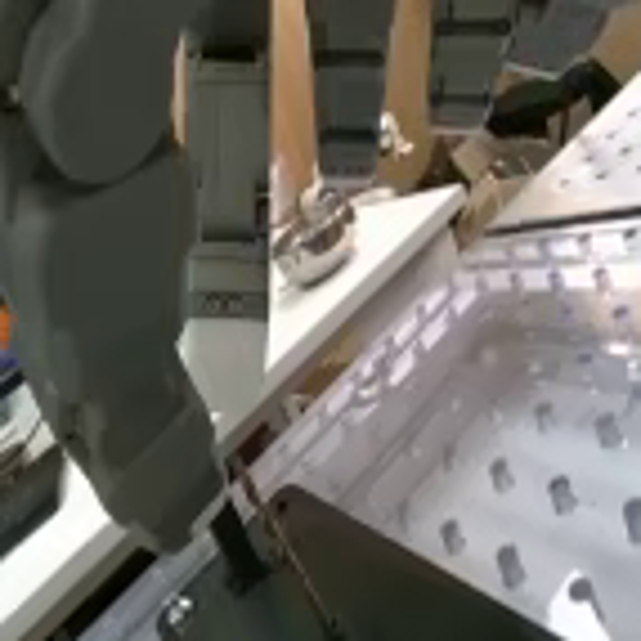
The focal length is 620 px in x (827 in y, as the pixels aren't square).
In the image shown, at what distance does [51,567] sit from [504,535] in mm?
479

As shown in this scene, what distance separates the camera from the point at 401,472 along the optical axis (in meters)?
0.24

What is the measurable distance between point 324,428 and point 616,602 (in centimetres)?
16.9

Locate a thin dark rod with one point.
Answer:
[302,571]

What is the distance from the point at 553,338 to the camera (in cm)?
25.3

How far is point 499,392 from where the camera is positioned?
0.803 ft

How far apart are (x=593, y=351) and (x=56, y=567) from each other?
48.1 centimetres

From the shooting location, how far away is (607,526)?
167 mm

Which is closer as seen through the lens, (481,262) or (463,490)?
(463,490)

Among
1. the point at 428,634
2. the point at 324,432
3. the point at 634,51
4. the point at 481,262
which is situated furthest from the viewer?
the point at 634,51

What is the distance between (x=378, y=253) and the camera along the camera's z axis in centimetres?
71.8

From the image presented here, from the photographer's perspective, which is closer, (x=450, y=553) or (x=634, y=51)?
(x=450, y=553)

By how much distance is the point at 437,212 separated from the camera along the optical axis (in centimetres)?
72.5

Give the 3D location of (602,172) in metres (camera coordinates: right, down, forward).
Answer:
(0.163, -0.064, 0.356)

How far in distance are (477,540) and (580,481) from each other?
1.31 inches

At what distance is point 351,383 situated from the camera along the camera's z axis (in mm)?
322

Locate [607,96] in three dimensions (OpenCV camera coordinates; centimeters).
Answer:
(102.0, -60.2, 218.9)

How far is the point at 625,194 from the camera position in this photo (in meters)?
0.32
